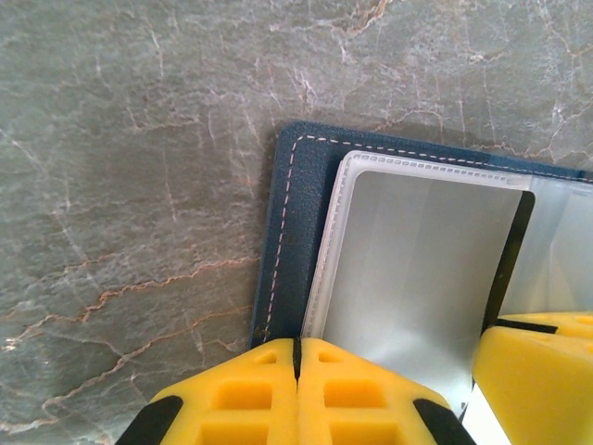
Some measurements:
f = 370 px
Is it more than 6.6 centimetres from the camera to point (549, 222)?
yes
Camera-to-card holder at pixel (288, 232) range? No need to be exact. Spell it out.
nine centimetres
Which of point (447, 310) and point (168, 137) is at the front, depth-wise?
point (168, 137)
